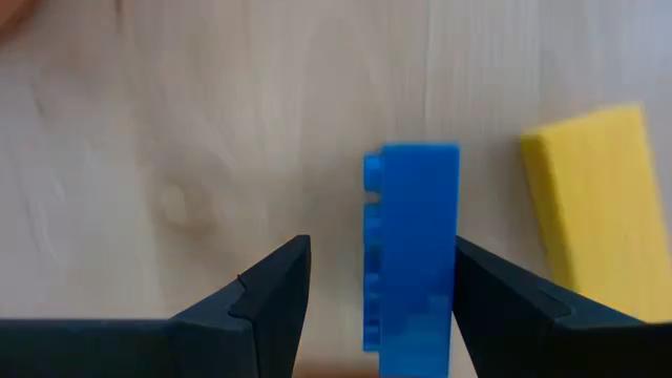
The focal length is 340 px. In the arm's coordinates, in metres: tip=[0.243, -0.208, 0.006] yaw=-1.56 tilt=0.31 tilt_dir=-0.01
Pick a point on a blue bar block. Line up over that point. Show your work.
Blue bar block: at (412, 264)
Going straight down, the gripper lands at: (370, 250)
Gap right in the image ≈ 0.009 m
Gap up in the image ≈ 0.001 m
Image right, in the arm's axes = (cos(yaw), sin(yaw)) = (cos(-1.56), sin(-1.56)) = (0.011, -1.000)
Image up, in the arm's axes = (-sin(yaw), cos(yaw)) = (1.000, 0.011)
Move = gap right × image right + gap up × image up = 0.009 × (0.011, -1.000) + 0.001 × (1.000, 0.011) = (0.001, -0.009) m
Target = tip + move = (0.243, -0.208) + (0.001, -0.009) = (0.244, -0.217) m
Distance to move = √(0.001² + (-0.009)²) = 0.009 m
Lined up already (within 0.02 m)? 0.009 < 0.02, so yes
